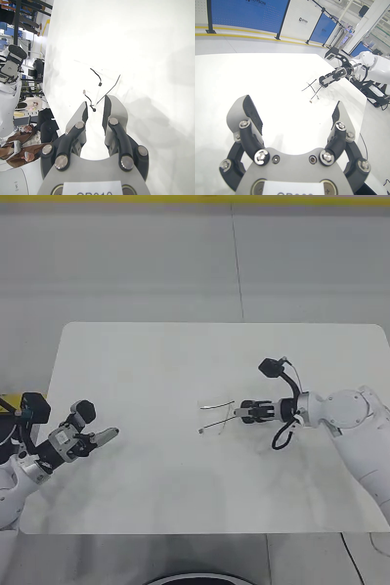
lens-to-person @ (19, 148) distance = 95.8cm
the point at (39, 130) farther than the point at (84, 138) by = 101.2cm
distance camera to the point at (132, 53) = 13.3cm
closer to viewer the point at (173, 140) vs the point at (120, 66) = the point at (173, 140)
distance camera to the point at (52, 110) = 43.7cm
